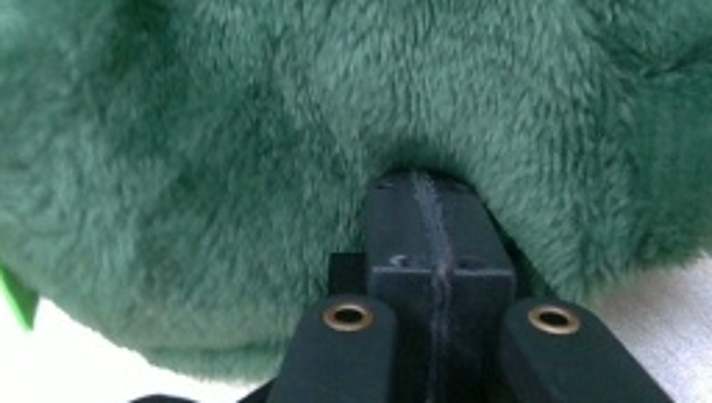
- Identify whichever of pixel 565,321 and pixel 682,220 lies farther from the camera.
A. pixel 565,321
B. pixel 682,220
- B. pixel 682,220
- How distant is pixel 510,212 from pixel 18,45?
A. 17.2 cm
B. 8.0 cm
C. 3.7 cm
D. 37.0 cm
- B. 8.0 cm
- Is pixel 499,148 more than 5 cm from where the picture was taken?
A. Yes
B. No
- A. Yes
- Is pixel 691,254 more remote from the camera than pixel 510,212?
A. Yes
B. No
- A. Yes
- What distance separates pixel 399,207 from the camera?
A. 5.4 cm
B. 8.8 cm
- B. 8.8 cm
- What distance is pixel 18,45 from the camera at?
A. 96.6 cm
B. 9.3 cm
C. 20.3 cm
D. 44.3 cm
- B. 9.3 cm
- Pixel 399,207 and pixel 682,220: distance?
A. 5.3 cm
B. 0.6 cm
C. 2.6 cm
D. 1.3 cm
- A. 5.3 cm
